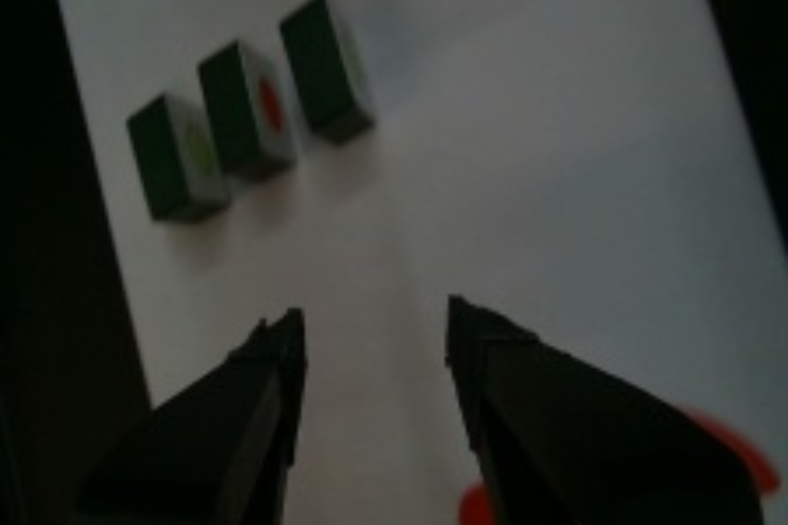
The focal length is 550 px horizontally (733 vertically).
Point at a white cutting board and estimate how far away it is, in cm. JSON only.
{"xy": [558, 145], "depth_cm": 22.2}
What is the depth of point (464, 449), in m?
0.230
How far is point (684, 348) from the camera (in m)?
0.212
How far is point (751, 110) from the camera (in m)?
0.206
